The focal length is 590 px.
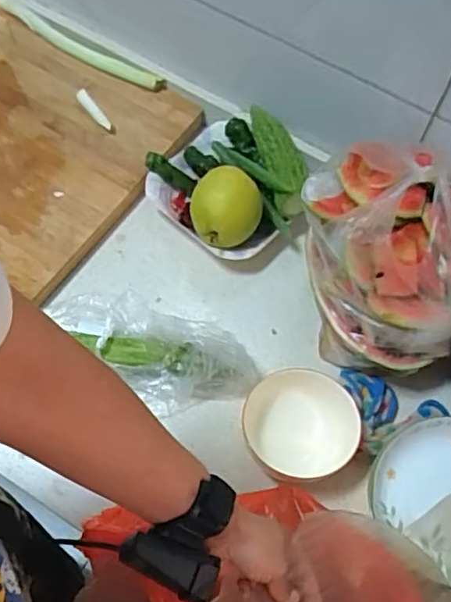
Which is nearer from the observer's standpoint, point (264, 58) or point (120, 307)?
point (120, 307)

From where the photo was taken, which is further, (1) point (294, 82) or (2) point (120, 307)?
(1) point (294, 82)

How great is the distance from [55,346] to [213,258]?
16.61 inches

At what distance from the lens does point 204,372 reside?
631 mm

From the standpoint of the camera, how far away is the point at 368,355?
0.625 metres

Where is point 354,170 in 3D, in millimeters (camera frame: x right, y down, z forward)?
(127, -120, 645)

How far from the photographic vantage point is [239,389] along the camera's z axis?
0.650m

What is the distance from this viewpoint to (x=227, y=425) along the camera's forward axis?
639 millimetres

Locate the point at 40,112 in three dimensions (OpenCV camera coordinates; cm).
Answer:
(-24.3, -23.2, 82.1)

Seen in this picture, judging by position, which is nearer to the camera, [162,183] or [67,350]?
[67,350]

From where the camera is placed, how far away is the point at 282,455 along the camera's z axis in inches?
23.86

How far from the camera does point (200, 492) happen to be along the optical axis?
0.427m

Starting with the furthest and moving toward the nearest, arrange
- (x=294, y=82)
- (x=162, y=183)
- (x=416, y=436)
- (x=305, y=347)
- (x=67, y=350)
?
(x=294, y=82) → (x=162, y=183) → (x=305, y=347) → (x=416, y=436) → (x=67, y=350)

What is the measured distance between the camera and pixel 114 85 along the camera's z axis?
85.7 cm

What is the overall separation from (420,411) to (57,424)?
0.444 meters

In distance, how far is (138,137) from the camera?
832mm

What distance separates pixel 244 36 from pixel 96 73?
20.5cm

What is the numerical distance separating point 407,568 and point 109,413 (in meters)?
0.339

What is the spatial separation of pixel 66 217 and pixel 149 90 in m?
0.222

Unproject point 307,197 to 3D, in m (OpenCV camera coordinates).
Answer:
(0.080, -0.095, 0.643)

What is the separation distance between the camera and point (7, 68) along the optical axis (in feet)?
2.835

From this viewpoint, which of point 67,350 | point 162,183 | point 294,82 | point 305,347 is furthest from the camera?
point 294,82

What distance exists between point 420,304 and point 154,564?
35.4 centimetres
